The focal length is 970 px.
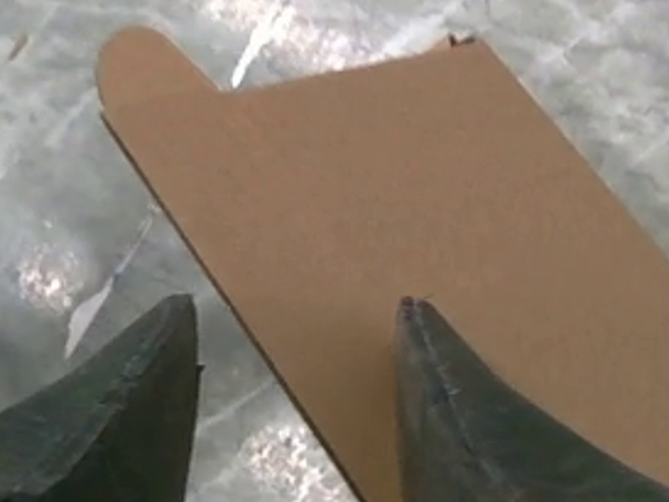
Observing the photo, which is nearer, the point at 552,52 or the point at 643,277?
the point at 643,277

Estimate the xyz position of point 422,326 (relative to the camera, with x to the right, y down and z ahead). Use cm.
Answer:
(1.2, 1.0, 13.1)

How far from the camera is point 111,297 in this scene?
0.908ft

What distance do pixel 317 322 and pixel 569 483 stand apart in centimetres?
8.3

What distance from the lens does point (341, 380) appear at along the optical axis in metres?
0.156

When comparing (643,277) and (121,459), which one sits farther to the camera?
(643,277)

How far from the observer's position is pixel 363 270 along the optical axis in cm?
17.2

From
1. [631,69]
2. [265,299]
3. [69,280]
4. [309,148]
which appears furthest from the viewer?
[69,280]

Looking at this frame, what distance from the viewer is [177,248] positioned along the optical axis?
0.273 metres

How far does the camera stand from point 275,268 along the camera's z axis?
0.536ft

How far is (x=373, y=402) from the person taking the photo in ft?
0.513

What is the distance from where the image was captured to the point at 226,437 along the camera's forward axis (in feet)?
0.861

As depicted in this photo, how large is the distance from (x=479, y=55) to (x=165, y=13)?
103 millimetres

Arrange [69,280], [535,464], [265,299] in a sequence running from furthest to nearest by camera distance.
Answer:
[69,280]
[265,299]
[535,464]

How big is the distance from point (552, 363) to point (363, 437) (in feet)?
0.149

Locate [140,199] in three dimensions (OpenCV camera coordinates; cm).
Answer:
(-5.6, -1.5, 27.7)

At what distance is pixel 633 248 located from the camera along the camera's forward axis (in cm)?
20.9

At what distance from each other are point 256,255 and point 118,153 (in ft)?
0.431

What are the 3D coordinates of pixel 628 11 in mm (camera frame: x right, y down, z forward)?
(75, -62, 245)

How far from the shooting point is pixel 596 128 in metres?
0.244

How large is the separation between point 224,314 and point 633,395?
0.397 feet

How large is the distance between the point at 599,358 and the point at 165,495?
94 mm

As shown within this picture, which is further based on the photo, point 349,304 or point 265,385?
point 265,385
